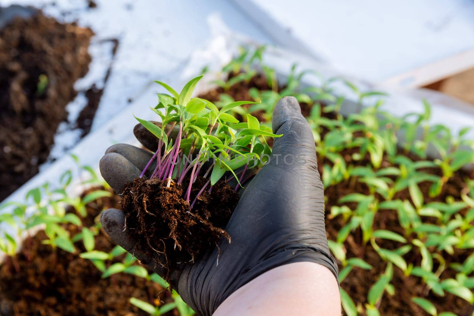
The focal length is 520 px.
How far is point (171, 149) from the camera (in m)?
0.37
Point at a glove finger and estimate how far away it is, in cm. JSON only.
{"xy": [293, 138], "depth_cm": 37.4}
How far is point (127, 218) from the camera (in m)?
0.35
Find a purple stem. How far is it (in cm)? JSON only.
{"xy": [176, 150], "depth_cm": 35.6}
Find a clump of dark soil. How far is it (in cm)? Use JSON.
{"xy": [177, 219], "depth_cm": 33.3}
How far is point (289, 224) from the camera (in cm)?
33.9
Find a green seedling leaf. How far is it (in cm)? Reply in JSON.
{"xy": [257, 132], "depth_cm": 34.3}
